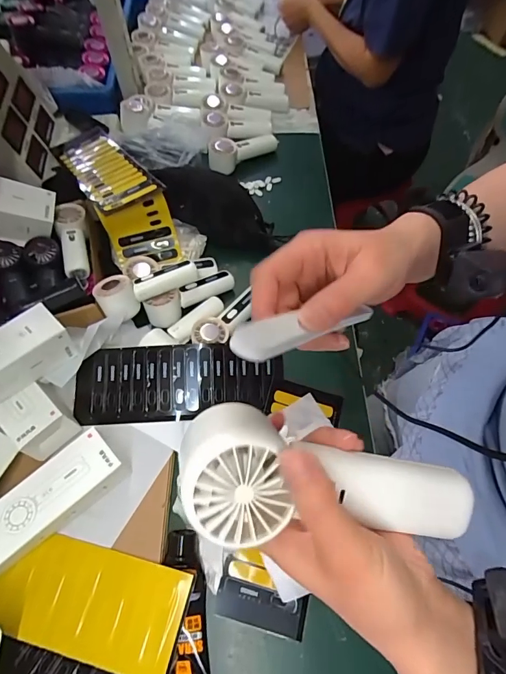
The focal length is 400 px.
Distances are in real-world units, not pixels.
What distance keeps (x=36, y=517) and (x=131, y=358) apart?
23.0 centimetres

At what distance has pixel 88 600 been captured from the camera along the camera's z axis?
0.469 m

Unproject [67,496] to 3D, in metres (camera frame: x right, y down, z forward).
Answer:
(-0.216, 0.186, 0.468)

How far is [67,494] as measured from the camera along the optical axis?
46.9 centimetres

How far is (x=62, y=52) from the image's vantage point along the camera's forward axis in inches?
36.68

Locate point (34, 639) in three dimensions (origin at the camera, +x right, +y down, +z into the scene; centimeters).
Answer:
(-24.5, 33.9, 45.1)

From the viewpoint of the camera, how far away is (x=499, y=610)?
0.622 feet

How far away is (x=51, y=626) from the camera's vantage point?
1.501 feet

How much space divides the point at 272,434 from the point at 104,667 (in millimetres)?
436

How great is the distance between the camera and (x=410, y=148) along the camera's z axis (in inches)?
44.47

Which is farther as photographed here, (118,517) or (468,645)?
(118,517)

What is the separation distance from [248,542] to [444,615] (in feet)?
0.334

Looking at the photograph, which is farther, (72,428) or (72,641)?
(72,428)

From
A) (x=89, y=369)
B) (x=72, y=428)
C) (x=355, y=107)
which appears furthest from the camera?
(x=355, y=107)

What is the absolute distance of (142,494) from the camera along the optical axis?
532mm

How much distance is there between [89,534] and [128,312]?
0.308 m

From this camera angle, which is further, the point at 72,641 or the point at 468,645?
the point at 72,641

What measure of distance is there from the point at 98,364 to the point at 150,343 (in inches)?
3.27

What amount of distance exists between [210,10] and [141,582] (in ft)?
4.530

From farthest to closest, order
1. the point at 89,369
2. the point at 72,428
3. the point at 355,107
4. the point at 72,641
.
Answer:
the point at 355,107 → the point at 89,369 → the point at 72,428 → the point at 72,641

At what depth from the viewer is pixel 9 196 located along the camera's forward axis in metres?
0.622

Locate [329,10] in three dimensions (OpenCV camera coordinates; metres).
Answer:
(0.201, -0.853, 1.051)

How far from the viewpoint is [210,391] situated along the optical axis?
58.8 cm
